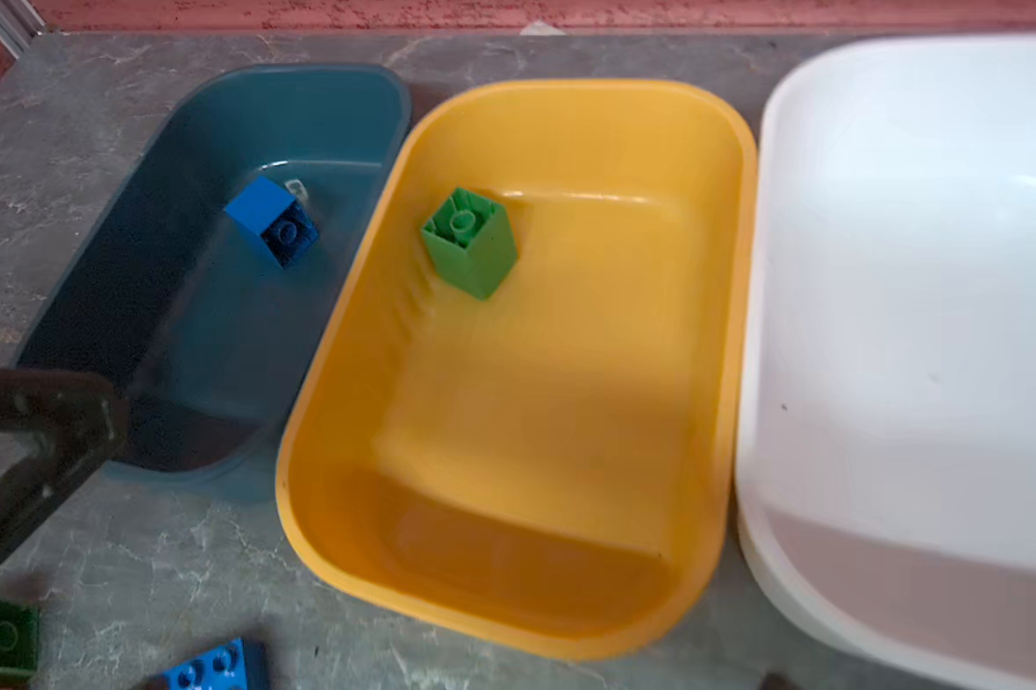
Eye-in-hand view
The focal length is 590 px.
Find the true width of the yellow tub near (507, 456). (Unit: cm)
It measures about 16.4 centimetres.

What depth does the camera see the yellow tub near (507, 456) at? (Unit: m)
About 0.279 metres from the camera.

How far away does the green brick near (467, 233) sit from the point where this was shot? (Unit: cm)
That's 29.7 centimetres.

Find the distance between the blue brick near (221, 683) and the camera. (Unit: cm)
That's 24.6 centimetres.

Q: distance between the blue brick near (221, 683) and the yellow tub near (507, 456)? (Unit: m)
I'd say 0.152 metres.

